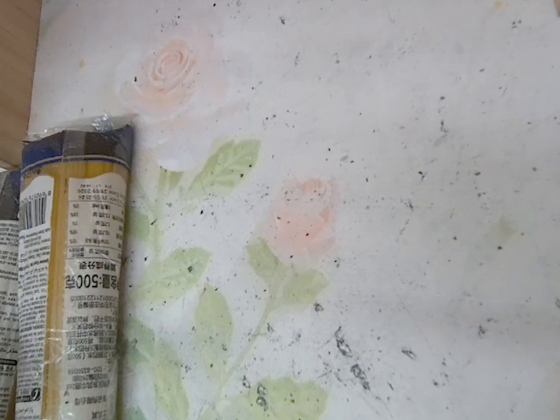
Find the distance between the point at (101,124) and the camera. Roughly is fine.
0.35 metres
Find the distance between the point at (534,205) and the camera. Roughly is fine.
0.22 metres
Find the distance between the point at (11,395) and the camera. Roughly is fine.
0.30 metres
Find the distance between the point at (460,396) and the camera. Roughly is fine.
0.21 metres
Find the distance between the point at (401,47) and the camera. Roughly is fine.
0.27 metres
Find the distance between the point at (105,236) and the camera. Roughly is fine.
0.29 metres
